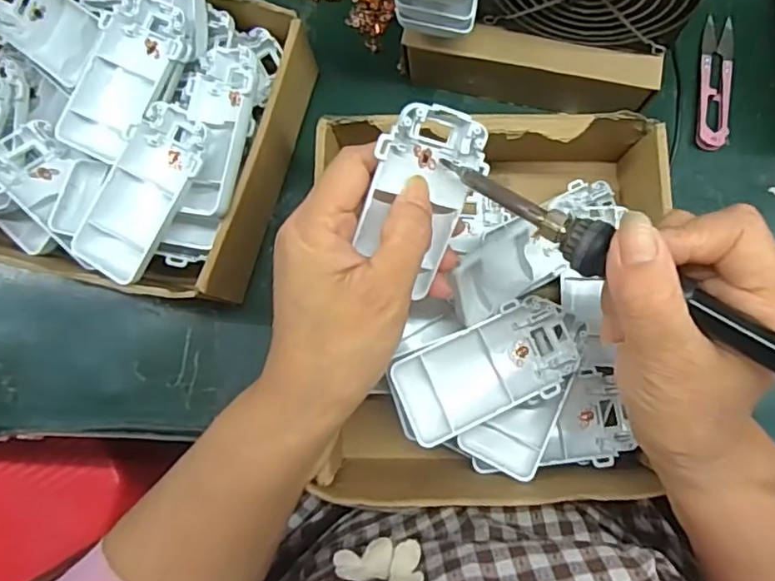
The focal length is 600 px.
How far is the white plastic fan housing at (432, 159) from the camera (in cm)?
27.6
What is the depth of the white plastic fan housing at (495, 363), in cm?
31.4
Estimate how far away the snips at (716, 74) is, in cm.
42.0
